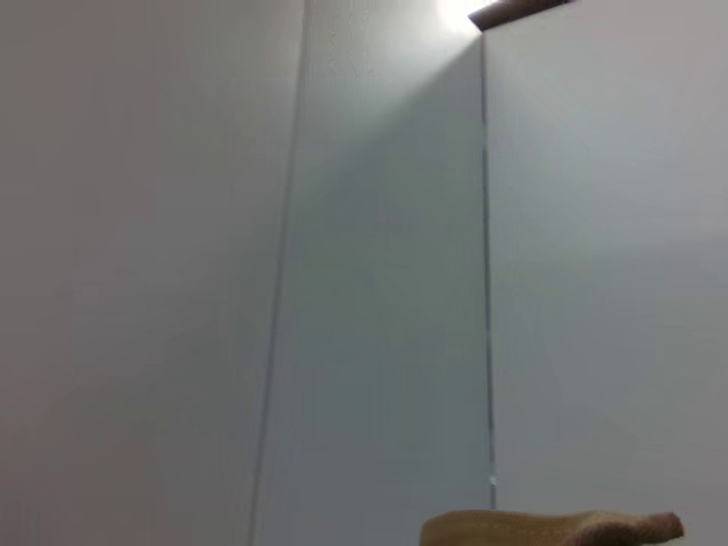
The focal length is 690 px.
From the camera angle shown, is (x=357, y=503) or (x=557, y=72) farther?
(x=557, y=72)

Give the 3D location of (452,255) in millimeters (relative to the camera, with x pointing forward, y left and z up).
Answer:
(961, -133, 29)

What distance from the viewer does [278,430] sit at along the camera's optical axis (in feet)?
2.135

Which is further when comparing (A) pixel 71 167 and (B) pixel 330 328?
(B) pixel 330 328

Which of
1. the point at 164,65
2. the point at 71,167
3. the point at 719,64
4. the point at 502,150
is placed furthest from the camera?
the point at 502,150

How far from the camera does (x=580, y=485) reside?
82.9 cm

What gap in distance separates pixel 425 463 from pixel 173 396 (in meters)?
0.357

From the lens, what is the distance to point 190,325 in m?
0.594

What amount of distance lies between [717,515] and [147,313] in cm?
62.3

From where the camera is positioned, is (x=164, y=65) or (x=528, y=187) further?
(x=528, y=187)

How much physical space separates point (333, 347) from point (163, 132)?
27.8 centimetres

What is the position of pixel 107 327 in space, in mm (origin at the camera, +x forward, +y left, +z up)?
(533, 190, -39)

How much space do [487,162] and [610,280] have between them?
28.5cm

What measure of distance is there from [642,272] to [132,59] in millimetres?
650

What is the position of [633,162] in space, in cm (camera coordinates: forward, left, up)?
(94.6, -37.4, 15.4)

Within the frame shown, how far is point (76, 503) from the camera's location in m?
0.489

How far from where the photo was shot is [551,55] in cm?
107.9

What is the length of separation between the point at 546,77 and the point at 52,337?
841mm

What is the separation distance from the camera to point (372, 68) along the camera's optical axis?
892mm

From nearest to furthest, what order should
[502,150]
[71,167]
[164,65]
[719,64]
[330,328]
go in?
[71,167]
[164,65]
[330,328]
[719,64]
[502,150]

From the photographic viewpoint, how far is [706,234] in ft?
2.823

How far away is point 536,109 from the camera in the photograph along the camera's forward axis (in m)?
1.063

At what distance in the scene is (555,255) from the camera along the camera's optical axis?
0.960m
